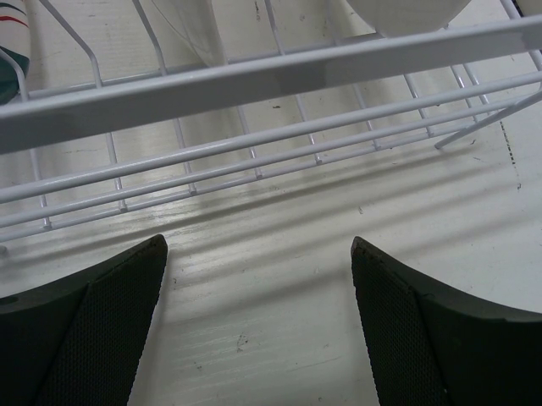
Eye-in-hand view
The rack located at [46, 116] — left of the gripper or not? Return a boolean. True
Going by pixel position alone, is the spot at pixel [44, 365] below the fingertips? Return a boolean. True
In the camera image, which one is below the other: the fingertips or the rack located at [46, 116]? The fingertips
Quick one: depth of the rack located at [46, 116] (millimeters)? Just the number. 66
